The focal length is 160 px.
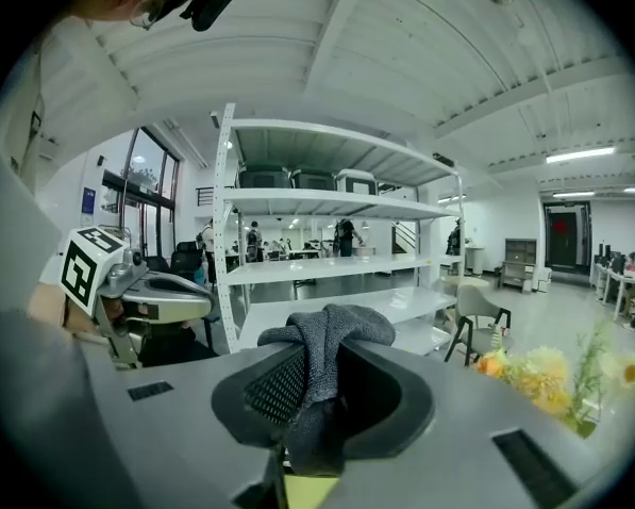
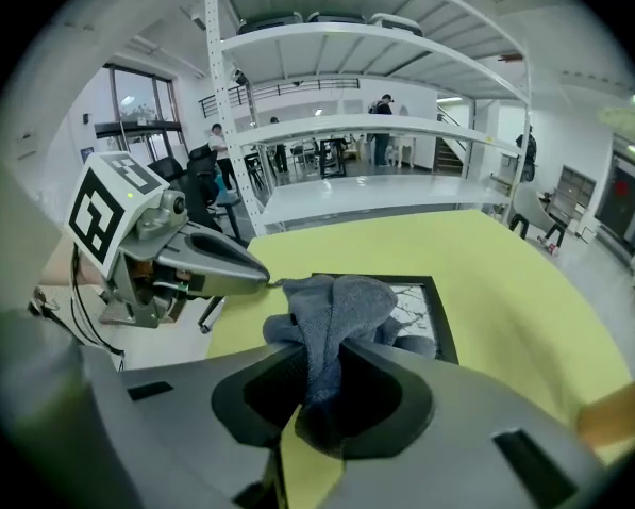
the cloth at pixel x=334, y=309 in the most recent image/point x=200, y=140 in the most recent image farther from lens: point x=200, y=140 in the most recent image
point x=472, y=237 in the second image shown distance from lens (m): 0.24
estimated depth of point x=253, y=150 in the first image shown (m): 1.00
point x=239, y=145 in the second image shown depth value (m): 0.54
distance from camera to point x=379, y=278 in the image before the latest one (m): 3.91
